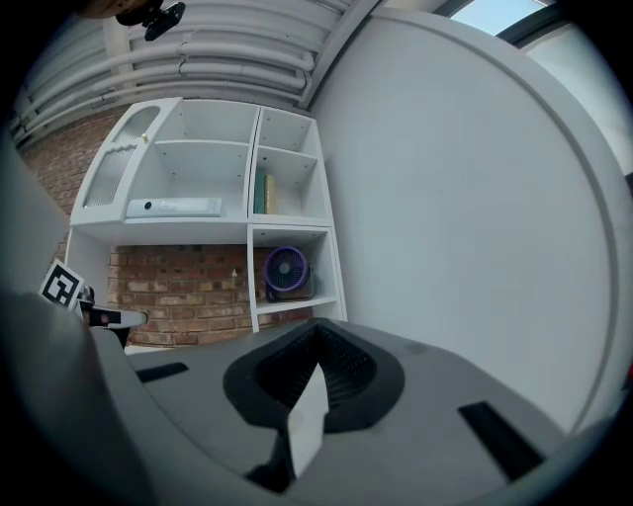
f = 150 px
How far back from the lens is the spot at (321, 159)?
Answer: approx. 61.8 centimeters
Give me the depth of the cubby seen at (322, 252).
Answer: approx. 56.1 centimeters
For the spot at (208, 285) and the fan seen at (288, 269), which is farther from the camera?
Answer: the spot at (208, 285)
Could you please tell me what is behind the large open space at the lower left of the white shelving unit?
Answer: A brick wall is behind the large open space.
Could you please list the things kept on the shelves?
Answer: A purple and black fan, green and yellow book-like items, and a white binder-like item
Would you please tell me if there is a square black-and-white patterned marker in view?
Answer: Yes, there is.
